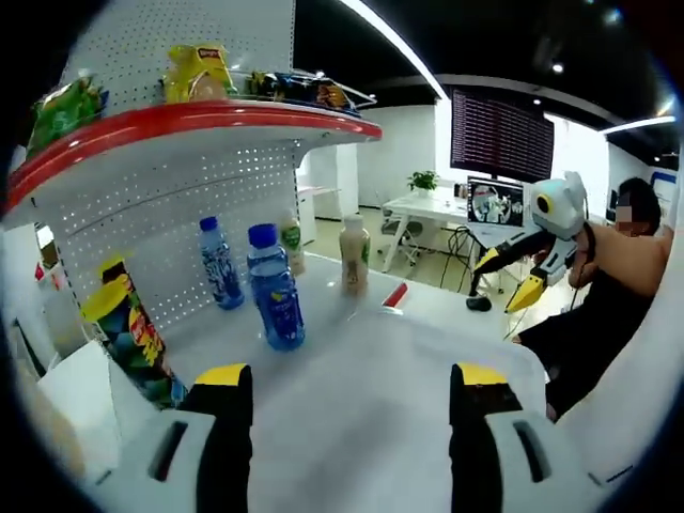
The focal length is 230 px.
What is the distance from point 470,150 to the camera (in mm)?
755

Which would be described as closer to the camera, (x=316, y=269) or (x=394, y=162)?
(x=316, y=269)

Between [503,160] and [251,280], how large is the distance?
105.1cm

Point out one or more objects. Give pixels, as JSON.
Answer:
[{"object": "white shopping basket", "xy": [353, 428]}]

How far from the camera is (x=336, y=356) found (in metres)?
0.348

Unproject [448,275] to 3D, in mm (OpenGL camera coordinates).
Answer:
(1120, -171, -2381)

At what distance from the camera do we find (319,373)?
1.034 feet

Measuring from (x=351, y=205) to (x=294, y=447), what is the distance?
458.5 centimetres

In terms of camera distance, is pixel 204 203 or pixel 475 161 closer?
pixel 204 203

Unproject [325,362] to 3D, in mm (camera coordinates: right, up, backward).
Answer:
(-39, -165, -336)

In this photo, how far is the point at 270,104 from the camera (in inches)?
8.77

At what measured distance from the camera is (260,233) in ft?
0.903

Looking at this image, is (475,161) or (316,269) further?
(475,161)

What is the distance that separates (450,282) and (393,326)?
2142 millimetres

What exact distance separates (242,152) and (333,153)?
3858mm

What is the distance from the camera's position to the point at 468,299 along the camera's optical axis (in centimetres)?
70.3

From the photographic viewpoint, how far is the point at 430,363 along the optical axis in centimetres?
32.2

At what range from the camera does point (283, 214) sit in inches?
22.08
